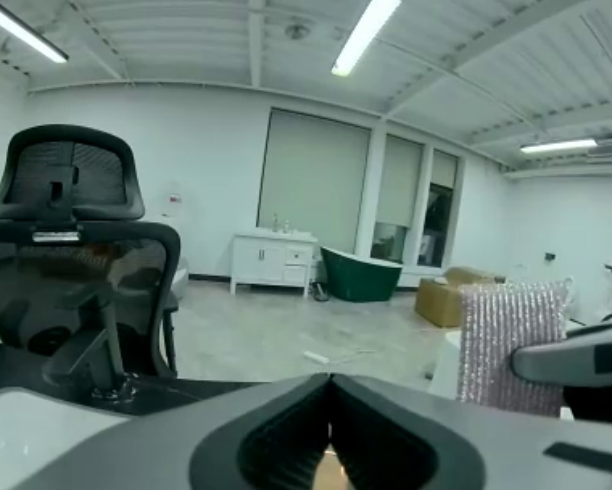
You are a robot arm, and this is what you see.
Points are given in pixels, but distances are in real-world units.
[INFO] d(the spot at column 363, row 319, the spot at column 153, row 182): 3.23 m.
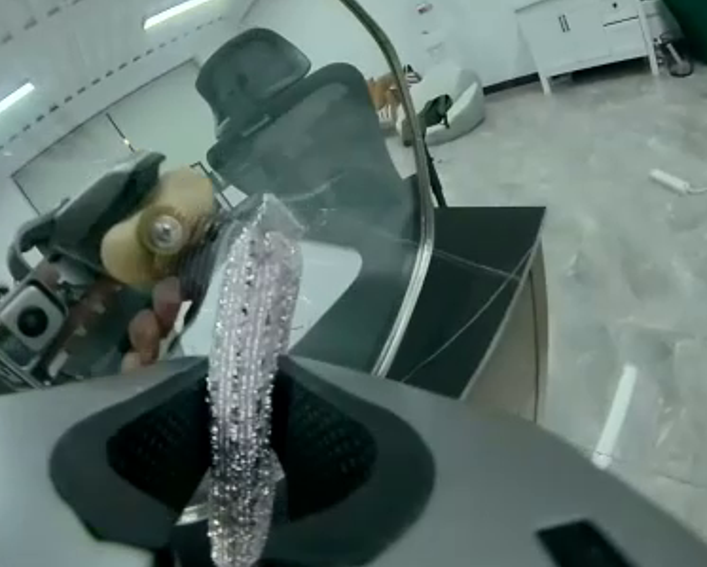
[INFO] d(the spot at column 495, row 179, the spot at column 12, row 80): 4.29 m.
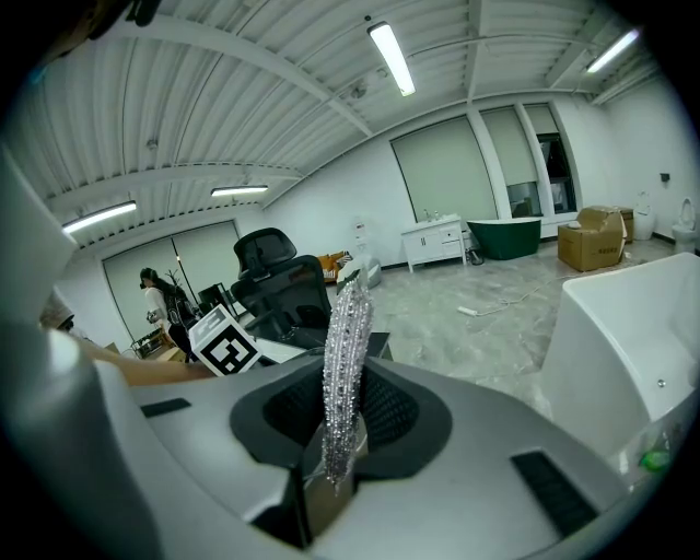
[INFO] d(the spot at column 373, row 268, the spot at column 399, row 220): 1.18 m.
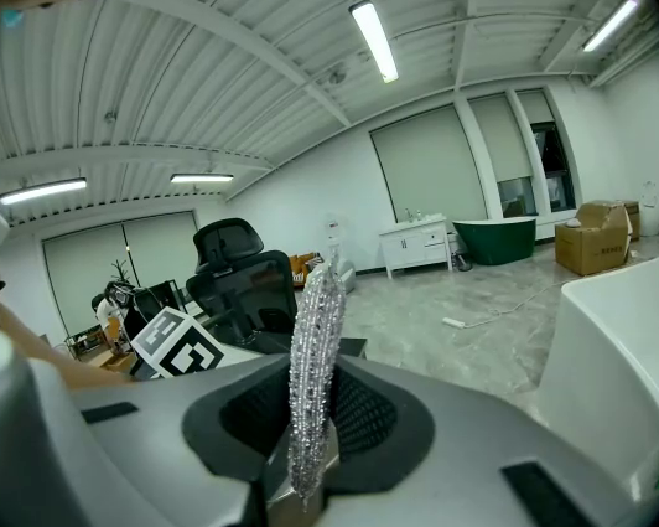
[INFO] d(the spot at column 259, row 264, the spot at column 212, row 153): 3.15 m.
